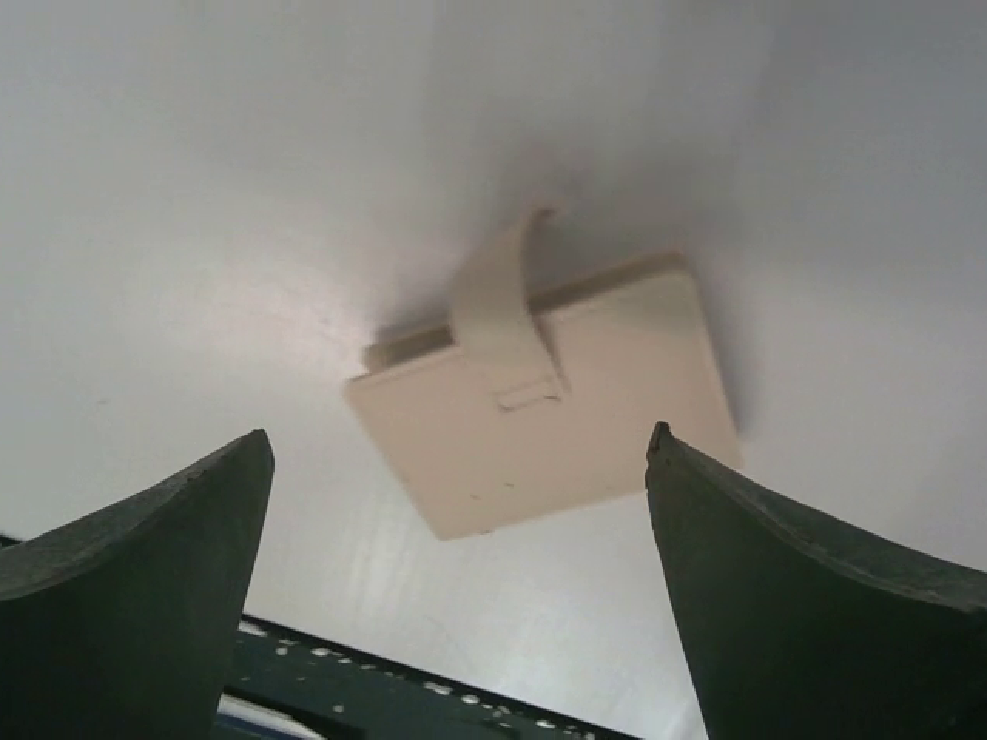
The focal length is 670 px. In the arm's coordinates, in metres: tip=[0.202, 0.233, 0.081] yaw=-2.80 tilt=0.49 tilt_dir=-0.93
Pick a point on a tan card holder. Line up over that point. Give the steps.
Tan card holder: at (509, 401)
Spot straight below the gripper: (481, 364)
Offset right in the picture ≈ 0.008 m
Offset up in the picture ≈ -0.013 m
Picture right, in the arm's axes = (cos(yaw), sin(yaw)) = (cos(-2.80), sin(-2.80)) = (-0.942, -0.335)
Picture up, in the arm's axes = (-sin(yaw), cos(yaw)) = (0.335, -0.942)
Move = offset right × picture right + offset up × picture up = 0.008 × (-0.942, -0.335) + (-0.013) × (0.335, -0.942) = (-0.012, 0.010) m
Goal = tip + move = (0.202, 0.233) + (-0.012, 0.010) = (0.190, 0.243) m
Distance to move = √((-0.012)² + 0.010²) = 0.016 m
Lined up before the move (within 0.02 m)? 0.016 < 0.02, so yes
